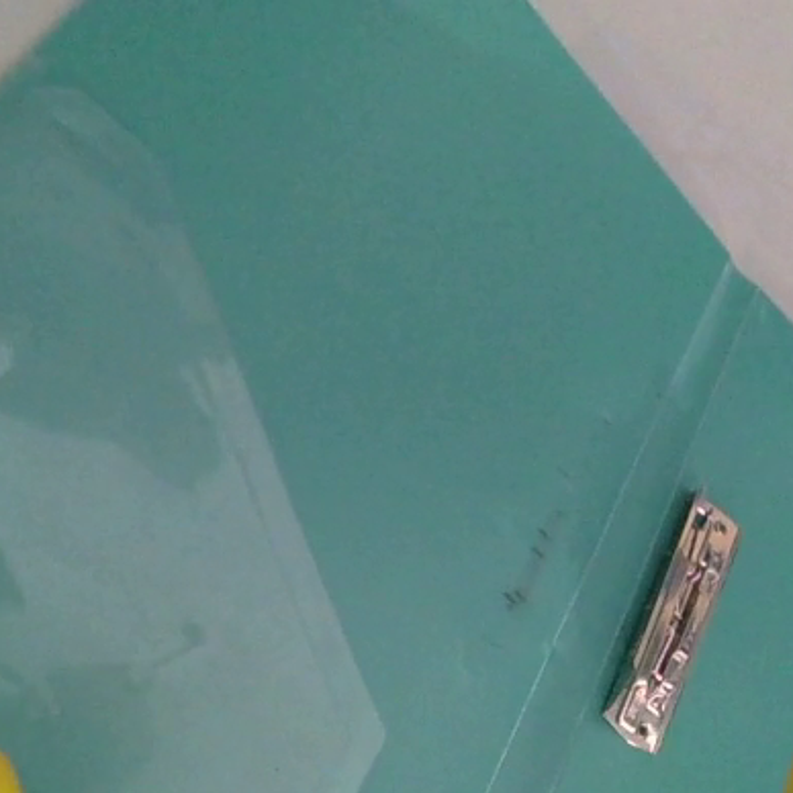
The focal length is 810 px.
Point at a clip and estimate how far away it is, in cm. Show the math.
Position in the image: (673, 650)
Opposite edges: (628, 741), (718, 509)
Size in the image = √((718 − 628)² + (741 − 509)²) = 249 px
True size ≈ 9.5 cm
Depth = focal length × true size ÷ size in the image = 810 × 9.5 ÷ 249 = 30.9 cm
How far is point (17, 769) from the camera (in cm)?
19.3
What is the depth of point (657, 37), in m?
0.34
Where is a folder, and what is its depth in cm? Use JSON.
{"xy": [407, 368], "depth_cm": 25.8}
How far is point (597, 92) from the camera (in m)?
0.32
